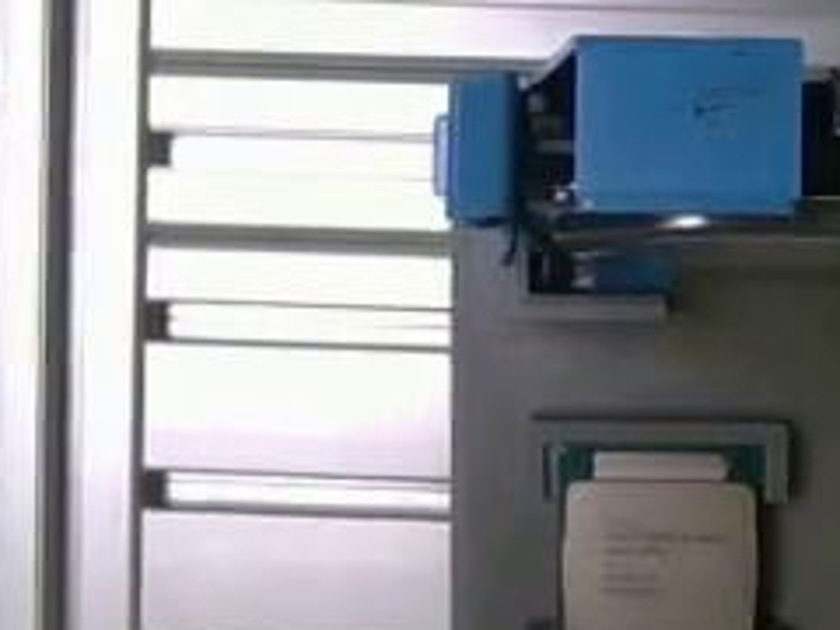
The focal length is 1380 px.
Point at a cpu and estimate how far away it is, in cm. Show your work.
Position in the image: (659, 565)
Endpoints: (561, 563), (757, 563)
Span in the image = 757 - 561 = 196 px
Real span ≈ 4.3 cm
Depth = focal length × real span / span in the image = 1380 × 4.3 / 196 = 30.3 cm
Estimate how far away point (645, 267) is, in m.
0.31
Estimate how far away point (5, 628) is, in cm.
32.1
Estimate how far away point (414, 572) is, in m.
0.32
